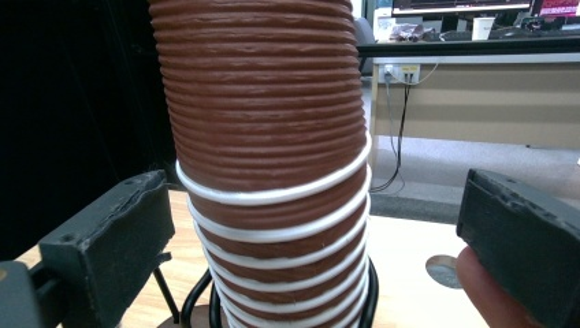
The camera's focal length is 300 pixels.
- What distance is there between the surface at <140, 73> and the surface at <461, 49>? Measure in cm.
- 118.9 cm.
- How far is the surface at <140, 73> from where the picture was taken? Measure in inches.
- 48.6 in.
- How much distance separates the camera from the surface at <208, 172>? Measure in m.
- 0.108 m.
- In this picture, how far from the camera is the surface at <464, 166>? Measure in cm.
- 174.3 cm.
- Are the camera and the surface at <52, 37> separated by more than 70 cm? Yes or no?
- Yes.
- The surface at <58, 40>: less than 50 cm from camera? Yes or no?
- No.
